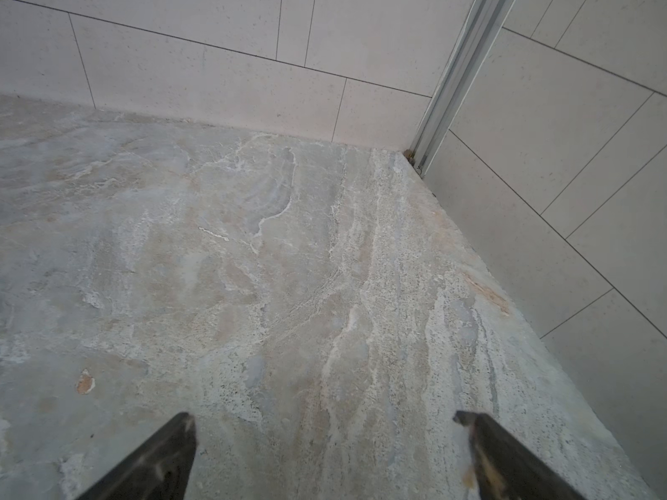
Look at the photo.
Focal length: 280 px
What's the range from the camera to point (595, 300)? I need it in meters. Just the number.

0.277

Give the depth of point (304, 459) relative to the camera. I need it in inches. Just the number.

5.7

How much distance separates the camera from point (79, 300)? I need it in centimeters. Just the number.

17.1

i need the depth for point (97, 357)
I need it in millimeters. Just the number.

151

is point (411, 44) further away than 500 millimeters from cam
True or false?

false

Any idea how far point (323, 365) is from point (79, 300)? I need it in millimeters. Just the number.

158

